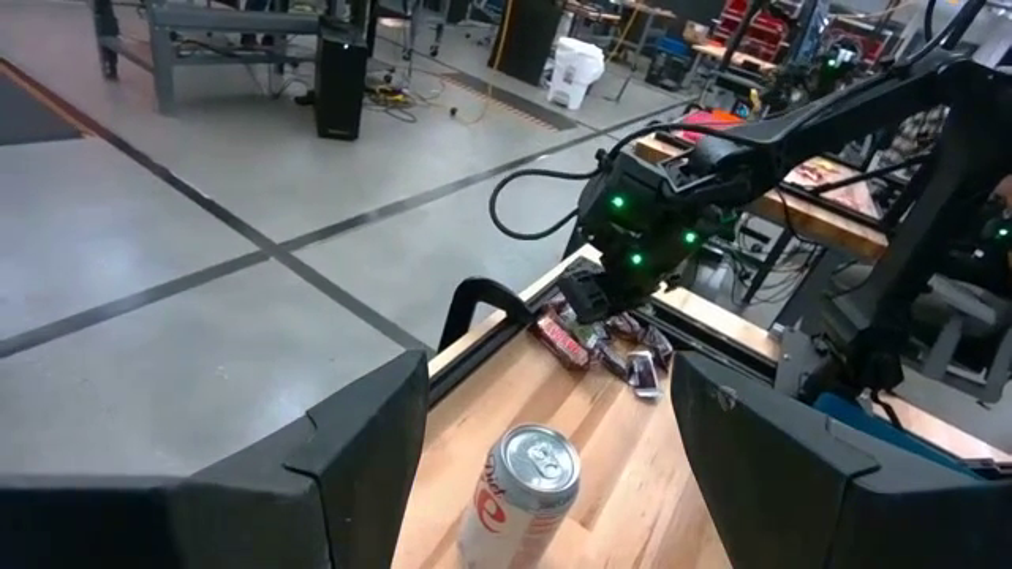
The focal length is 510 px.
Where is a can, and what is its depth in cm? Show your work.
Location: (528, 481)
Edge pixels: (477, 485), (564, 519)
Apparent size = √((564 − 477)² + (519 − 485)²) = 93 px
True size ≈ 6.1 cm
Distance from the camera = focal length × true size ÷ apparent size = 510 × 6.1 ÷ 93 = 33.5 cm
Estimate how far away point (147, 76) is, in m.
3.21
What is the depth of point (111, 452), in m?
1.26
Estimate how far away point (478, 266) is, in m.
2.46
